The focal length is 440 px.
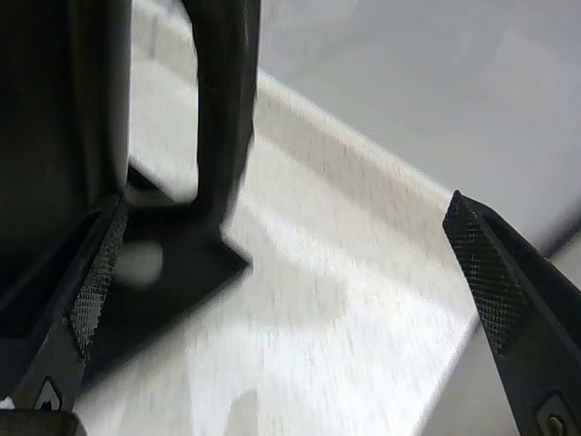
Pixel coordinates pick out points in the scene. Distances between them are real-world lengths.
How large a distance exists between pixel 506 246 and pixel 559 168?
0.226m

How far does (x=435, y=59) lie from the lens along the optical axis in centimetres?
30.6

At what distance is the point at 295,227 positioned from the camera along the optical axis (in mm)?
305

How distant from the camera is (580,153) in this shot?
0.282 m

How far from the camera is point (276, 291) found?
0.846 ft

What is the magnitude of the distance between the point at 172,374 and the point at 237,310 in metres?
0.052

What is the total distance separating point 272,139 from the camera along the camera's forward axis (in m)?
0.374

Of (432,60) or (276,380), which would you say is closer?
(276,380)

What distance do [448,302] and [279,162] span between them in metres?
0.165

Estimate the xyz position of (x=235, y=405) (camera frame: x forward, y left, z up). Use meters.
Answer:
(0.201, 0.027, -0.089)

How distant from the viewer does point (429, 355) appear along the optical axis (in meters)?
0.266

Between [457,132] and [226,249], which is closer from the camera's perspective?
[226,249]

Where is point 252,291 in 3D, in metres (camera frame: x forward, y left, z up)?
(0.251, 0.023, -0.043)

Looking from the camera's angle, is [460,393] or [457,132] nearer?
[457,132]

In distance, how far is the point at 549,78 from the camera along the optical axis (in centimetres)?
27.4

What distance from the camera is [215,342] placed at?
0.221m

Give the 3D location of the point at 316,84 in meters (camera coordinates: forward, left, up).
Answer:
(0.364, -0.020, 0.110)

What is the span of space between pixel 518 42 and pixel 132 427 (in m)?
0.300

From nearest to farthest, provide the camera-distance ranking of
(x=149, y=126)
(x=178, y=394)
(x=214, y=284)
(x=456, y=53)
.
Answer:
(x=178, y=394)
(x=214, y=284)
(x=456, y=53)
(x=149, y=126)

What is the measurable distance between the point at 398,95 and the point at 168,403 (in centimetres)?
26.3

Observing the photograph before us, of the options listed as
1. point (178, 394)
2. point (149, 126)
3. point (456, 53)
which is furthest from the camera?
point (149, 126)

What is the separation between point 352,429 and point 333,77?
25.8 centimetres

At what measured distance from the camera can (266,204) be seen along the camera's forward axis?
12.36 inches
